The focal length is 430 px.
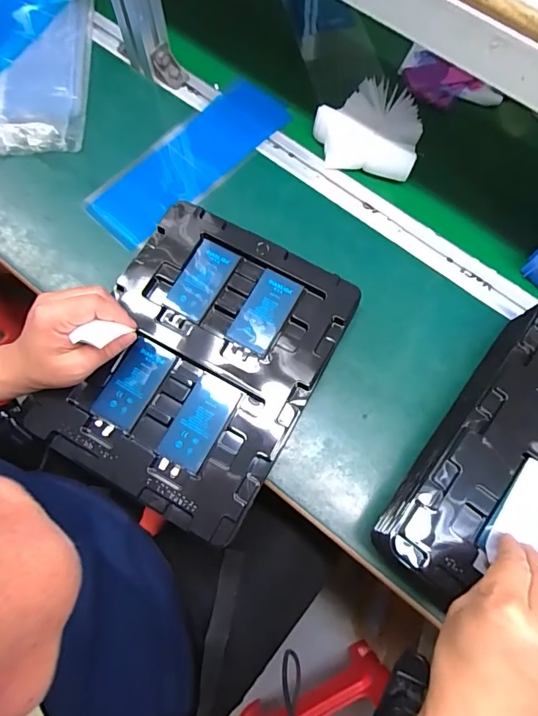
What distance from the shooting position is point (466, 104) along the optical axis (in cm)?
57.2

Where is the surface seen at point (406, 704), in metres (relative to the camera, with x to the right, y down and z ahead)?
(0.096, 0.242, 0.301)

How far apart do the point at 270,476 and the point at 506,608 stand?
0.214 metres

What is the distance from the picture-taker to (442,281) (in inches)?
18.91

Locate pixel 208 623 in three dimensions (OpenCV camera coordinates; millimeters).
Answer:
(-66, 290, 470)

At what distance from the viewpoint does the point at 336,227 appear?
1.639 feet

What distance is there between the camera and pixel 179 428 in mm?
393

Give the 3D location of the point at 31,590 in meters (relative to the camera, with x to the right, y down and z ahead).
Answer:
(-0.039, 0.038, 0.071)

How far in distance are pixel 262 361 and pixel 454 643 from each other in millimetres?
257

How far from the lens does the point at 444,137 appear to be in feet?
2.139

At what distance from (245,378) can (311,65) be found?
1.725 feet

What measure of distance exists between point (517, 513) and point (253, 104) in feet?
1.734

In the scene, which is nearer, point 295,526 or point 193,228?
point 193,228

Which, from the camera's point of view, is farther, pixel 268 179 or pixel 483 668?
pixel 268 179

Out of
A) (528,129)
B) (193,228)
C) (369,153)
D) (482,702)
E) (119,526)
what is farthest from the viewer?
(528,129)

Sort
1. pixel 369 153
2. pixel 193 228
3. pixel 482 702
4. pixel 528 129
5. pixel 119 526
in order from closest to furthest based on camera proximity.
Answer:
pixel 482 702 → pixel 119 526 → pixel 193 228 → pixel 369 153 → pixel 528 129

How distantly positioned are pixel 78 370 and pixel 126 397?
52 mm

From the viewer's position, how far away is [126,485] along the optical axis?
376 mm

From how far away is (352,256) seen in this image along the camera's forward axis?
482mm

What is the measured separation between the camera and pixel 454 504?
34.5cm

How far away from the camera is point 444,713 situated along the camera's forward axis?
26.0 centimetres

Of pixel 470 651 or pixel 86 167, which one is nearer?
pixel 470 651

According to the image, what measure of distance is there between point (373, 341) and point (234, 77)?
1.265ft
